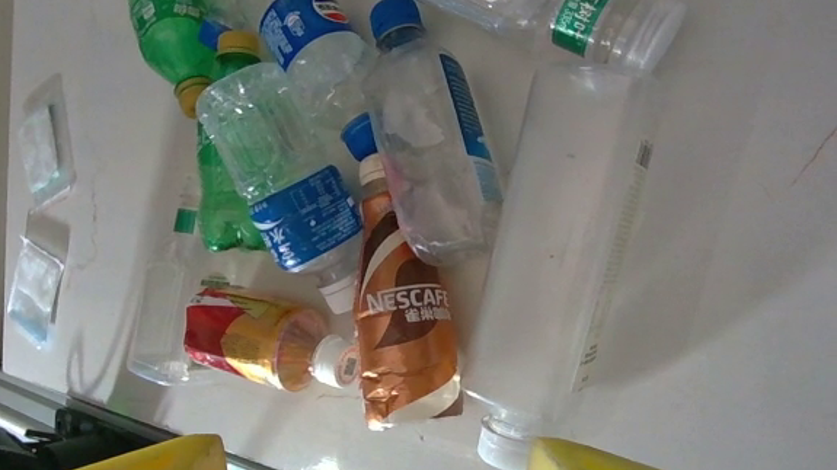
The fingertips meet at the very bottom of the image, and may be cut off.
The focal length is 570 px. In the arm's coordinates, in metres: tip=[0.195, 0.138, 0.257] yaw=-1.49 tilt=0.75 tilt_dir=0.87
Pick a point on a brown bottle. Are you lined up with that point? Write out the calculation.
Brown bottle: at (408, 347)
Spot straight below the gripper: (635, 337)
Error right in the image ≈ -0.105 m
Error up in the image ≈ -0.007 m
Image right, in the arm's axes = (cos(yaw), sin(yaw)) = (cos(-1.49), sin(-1.49)) = (0.081, -0.997)
Image up, in the arm's axes = (-sin(yaw), cos(yaw)) = (0.997, 0.081)
Move = error right × image right + error up × image up = -0.105 × (0.081, -0.997) + (-0.007) × (0.997, 0.081) = (-0.015, 0.104) m
Goal = tip + move = (0.195, 0.138) + (-0.015, 0.104) = (0.180, 0.242) m
Length of the move = √((-0.015)² + 0.104²) = 0.105 m
Lined up (within 0.02 m)? 0.105 ≥ 0.02, so no
